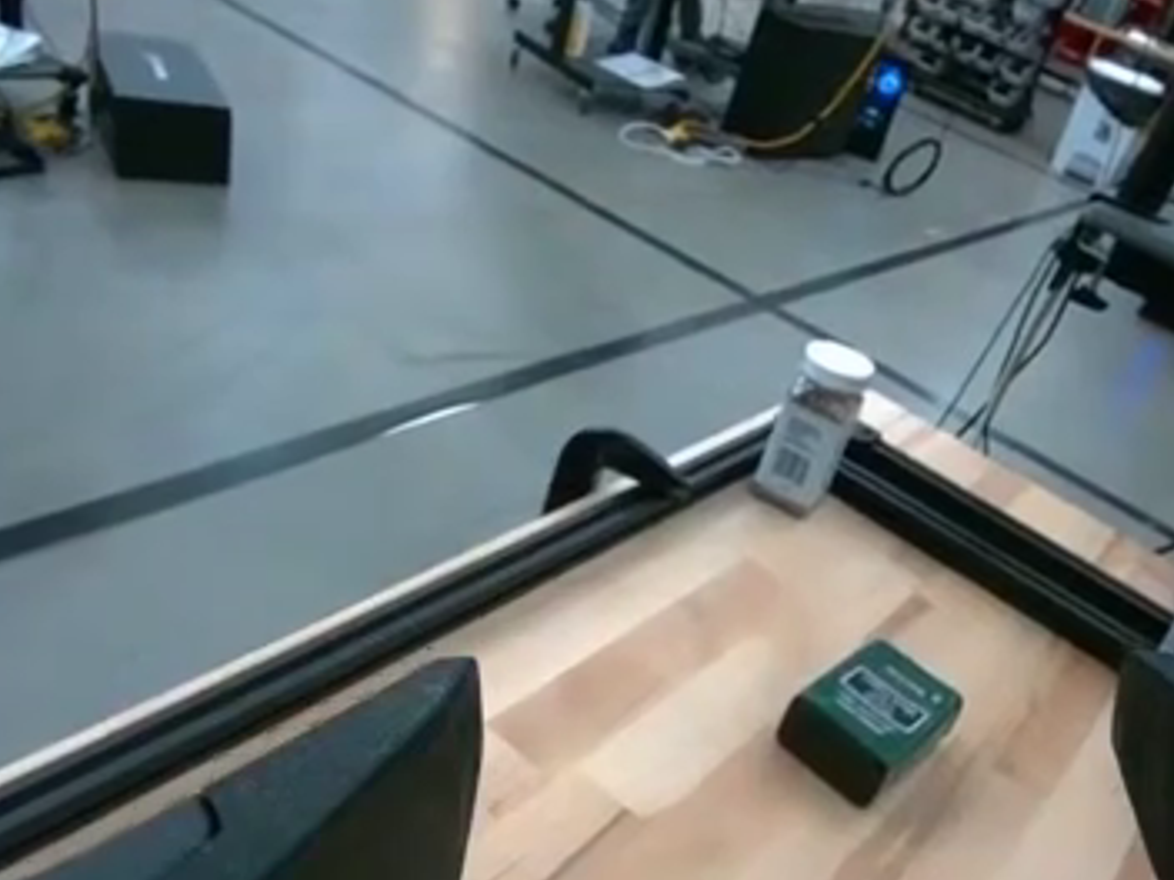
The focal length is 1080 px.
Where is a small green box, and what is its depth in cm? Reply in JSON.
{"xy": [868, 721], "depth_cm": 52.0}
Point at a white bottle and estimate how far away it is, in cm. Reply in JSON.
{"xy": [802, 428], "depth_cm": 68.8}
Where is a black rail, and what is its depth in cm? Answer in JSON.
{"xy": [265, 701], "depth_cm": 44.9}
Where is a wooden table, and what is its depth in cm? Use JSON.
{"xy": [695, 738], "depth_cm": 52.2}
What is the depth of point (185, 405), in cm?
210.1
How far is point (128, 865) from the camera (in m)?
0.06
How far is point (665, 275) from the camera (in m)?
3.29
